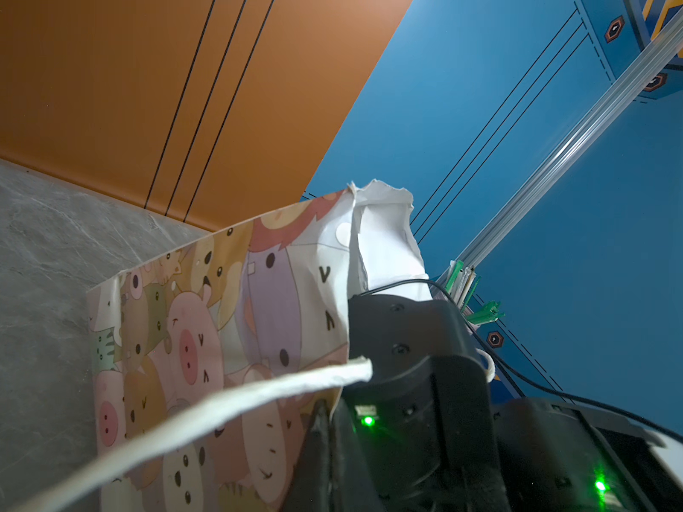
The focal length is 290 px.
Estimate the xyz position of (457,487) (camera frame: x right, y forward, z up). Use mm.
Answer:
(44, 113, -83)

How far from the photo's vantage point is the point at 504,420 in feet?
0.512

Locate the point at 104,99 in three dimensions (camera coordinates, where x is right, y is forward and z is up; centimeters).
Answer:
(-38.0, 44.0, 23.5)

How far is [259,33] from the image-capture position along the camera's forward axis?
1.501ft

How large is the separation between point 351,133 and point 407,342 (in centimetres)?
56.9

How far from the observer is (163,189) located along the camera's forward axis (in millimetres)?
547

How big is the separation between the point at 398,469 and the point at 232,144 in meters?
0.564

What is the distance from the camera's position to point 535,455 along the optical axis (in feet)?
0.443

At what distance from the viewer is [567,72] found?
0.681m

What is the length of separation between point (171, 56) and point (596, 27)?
0.862 meters

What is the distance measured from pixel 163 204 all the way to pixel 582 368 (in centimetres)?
97.3

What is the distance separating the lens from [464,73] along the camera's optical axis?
2.000 ft

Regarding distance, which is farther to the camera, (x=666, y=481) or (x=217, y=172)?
(x=217, y=172)

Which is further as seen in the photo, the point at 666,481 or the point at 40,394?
the point at 40,394

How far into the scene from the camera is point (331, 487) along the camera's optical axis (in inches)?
2.56

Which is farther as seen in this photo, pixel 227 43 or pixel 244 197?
pixel 244 197

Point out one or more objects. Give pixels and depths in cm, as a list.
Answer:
- paper bag [219, 309]: 13.3 cm

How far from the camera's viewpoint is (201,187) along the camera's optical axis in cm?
56.9
